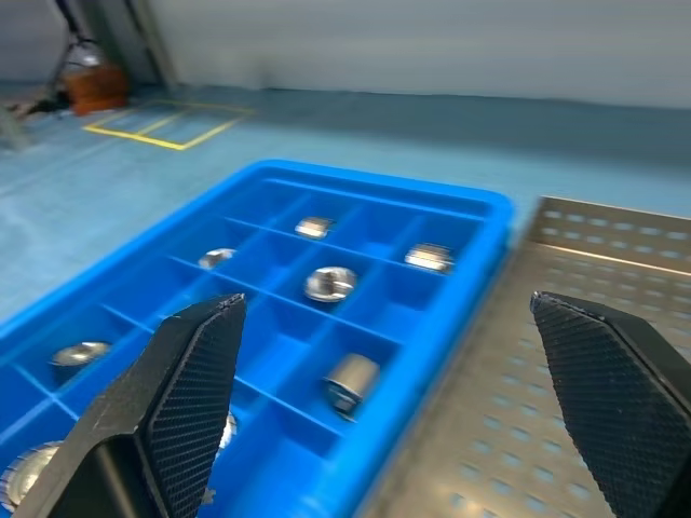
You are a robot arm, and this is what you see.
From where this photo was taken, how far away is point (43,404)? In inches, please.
approx. 9.1 in
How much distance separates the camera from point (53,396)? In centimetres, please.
approx. 23.4 cm
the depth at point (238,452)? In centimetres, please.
approx. 20.5 cm
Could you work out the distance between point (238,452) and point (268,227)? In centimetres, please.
approx. 19.2 cm
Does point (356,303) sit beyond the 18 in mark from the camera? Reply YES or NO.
NO
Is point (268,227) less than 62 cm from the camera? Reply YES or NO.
YES
